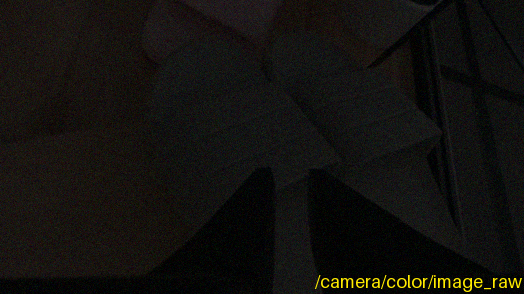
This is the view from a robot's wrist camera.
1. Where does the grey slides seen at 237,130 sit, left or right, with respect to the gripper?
Left
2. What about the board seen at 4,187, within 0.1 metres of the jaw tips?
No
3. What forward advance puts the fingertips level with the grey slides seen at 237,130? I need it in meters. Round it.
Approximately 0.14 metres
